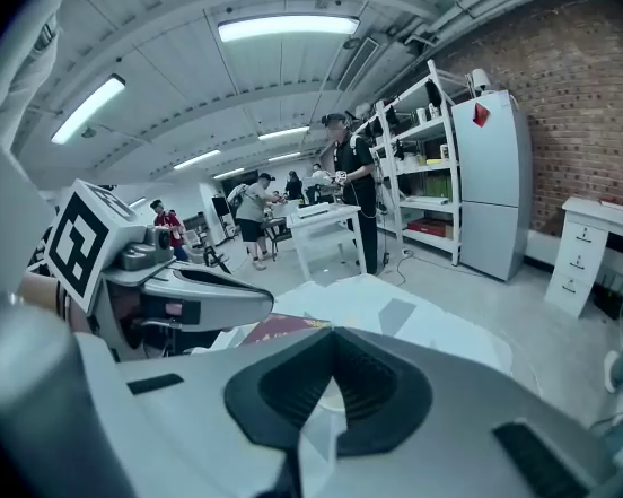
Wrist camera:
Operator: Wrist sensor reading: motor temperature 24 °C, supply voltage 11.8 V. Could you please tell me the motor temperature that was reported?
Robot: The reported motor temperature is 24 °C.
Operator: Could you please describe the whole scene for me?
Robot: Gripper parts fill the foreground, with a block bearing a black-and-white square marker on the left. Beyond them, several people are standing in a large room with white tables, a storage shelf and a refrigerator. Long ceiling lights shine overhead, and a brick wall is on the right.
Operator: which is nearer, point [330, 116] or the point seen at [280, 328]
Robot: The point seen at [280, 328]
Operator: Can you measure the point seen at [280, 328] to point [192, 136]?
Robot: Approx. 4.50m
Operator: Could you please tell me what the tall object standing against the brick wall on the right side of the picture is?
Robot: It is a tall, pale refrigerator with two doors.
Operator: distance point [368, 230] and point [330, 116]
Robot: Approx. 1.13m
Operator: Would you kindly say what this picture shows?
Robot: It shows a wide-angle view past a gripper into a bright indoor workspace with several people, tables and shelves.
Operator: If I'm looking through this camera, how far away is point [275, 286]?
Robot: Approx. 2.19m
